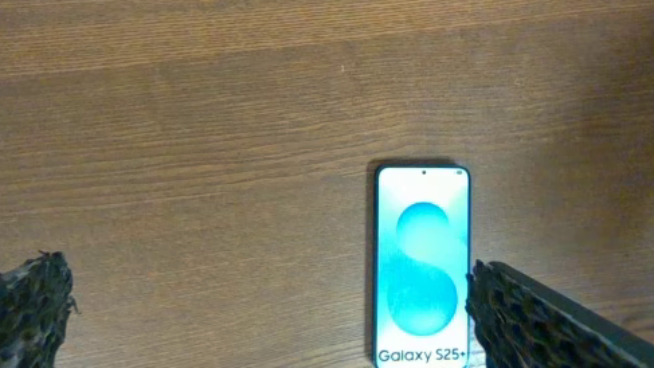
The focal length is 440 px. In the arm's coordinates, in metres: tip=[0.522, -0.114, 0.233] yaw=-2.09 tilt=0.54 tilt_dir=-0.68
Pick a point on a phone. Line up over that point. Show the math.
Phone: pixel (421, 192)
Spot straight below the gripper: (244, 194)
Offset right in the image ≈ 0.138 m
Offset up in the image ≈ 0.002 m
Image right, in the arm's axes = (cos(yaw), sin(yaw)) = (cos(-2.09), sin(-2.09)) = (-0.496, -0.868)
Image up, in the arm's axes = (-sin(yaw), cos(yaw)) = (0.868, -0.496)
Move = offset right × image right + offset up × image up = 0.138 × (-0.496, -0.868) + 0.002 × (0.868, -0.496) = (-0.067, -0.121) m
Goal = tip + move = (0.522, -0.114) + (-0.067, -0.121) = (0.455, -0.235) m
Length of the move = √((-0.067)² + (-0.121)²) = 0.138 m
Lined up before moving (within 0.02 m)? 0.138 ≥ 0.02, so no
